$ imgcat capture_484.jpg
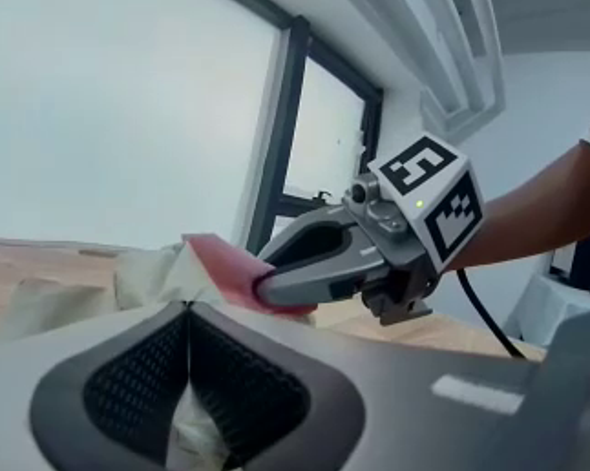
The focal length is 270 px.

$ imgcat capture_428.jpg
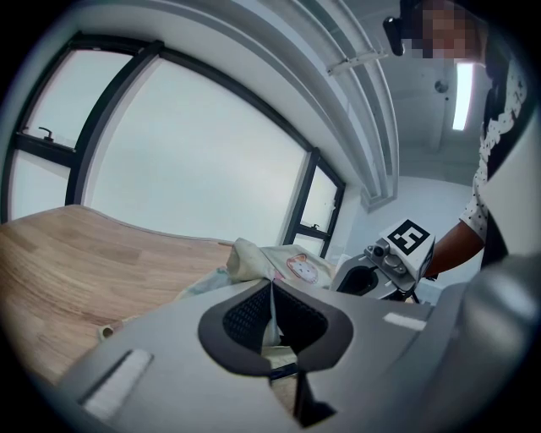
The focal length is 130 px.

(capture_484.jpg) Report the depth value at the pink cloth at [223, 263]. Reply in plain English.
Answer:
Estimated at 21.2 cm.
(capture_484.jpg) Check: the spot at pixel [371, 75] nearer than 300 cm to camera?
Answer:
yep
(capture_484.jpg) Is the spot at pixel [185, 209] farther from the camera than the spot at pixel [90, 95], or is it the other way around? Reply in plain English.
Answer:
I think the spot at pixel [185, 209].
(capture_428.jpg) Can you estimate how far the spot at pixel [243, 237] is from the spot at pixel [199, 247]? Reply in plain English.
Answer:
About 60.6 cm, straight-line.
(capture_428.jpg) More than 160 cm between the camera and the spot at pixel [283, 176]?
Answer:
nope
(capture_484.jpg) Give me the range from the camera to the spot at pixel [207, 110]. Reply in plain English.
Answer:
Around 92.3 cm.
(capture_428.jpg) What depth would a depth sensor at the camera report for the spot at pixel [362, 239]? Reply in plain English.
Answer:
Around 183.5 cm.
